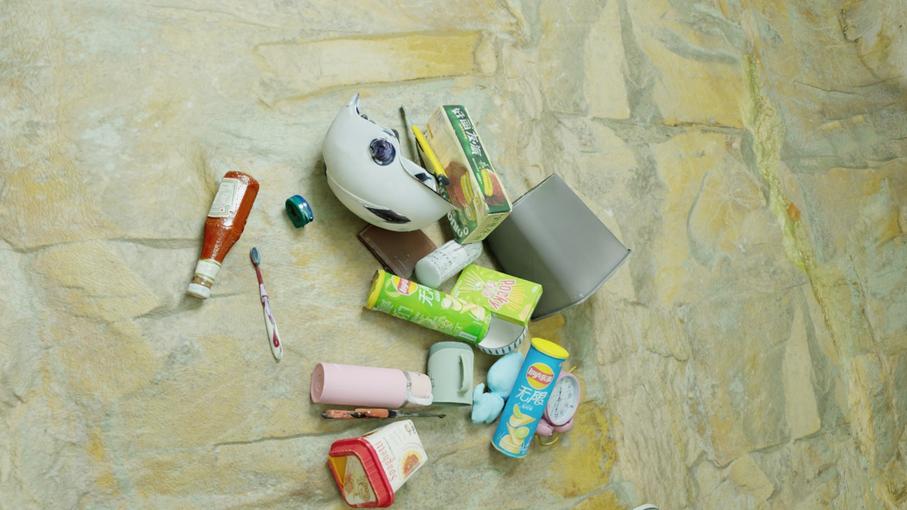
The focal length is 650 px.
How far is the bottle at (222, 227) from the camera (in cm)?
101.4
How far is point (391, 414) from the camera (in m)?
1.069
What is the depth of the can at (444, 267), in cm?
120.4
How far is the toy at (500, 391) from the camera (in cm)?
121.6
